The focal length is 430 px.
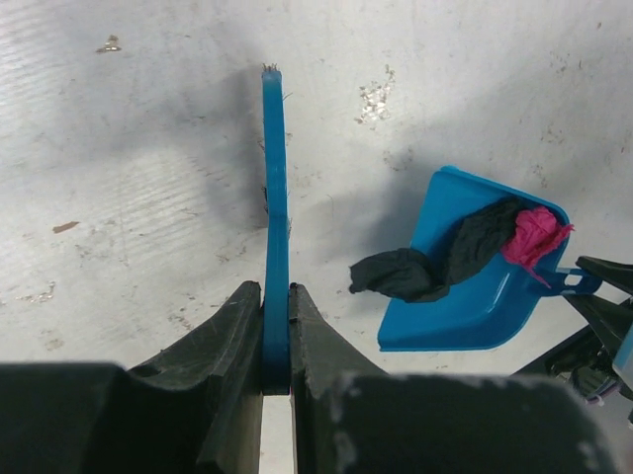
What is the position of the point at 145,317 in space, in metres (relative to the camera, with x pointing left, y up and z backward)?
(0.104, -0.049, -0.253)

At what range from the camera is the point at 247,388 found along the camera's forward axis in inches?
3.62

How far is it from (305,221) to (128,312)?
4.83 inches

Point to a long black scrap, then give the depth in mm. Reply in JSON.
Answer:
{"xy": [412, 272], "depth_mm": 265}

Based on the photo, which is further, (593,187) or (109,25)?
(593,187)

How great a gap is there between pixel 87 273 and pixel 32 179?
0.188 feet

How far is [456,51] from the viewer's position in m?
0.285

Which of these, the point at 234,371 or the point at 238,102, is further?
the point at 238,102

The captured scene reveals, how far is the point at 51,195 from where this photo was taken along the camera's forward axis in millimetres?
204

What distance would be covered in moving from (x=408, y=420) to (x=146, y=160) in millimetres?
218

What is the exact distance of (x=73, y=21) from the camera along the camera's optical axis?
18.3cm

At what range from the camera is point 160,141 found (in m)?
0.219

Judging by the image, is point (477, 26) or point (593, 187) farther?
point (593, 187)

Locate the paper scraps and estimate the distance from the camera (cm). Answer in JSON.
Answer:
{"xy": [467, 241], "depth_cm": 28.1}

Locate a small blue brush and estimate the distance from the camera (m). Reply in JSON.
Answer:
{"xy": [275, 168], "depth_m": 0.159}

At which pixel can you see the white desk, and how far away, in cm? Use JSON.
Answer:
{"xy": [22, 149], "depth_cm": 19.1}

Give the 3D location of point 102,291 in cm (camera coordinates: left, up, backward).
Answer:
(12.2, -3.1, -23.5)

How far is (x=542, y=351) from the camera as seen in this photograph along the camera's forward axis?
0.498 metres

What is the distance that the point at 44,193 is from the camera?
202 mm

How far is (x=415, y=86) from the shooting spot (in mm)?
280

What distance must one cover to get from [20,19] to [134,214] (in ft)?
0.329
